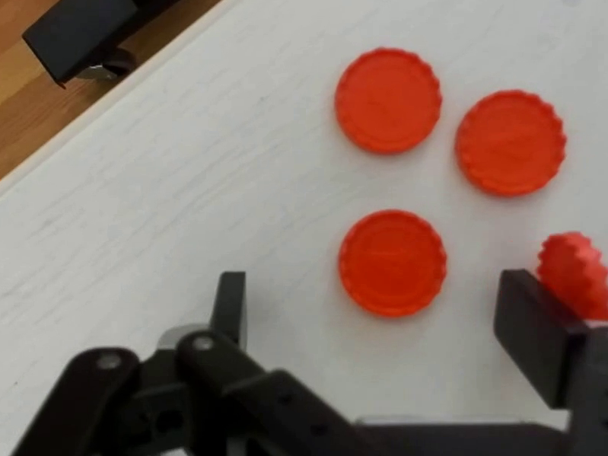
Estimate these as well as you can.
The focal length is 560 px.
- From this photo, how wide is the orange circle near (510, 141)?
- 32 mm
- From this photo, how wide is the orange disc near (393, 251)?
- 31 mm
